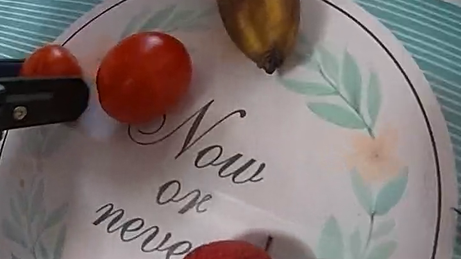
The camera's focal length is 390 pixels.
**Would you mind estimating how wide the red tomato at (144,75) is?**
About 4 centimeters.

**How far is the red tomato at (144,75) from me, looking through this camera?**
About 13 centimeters.

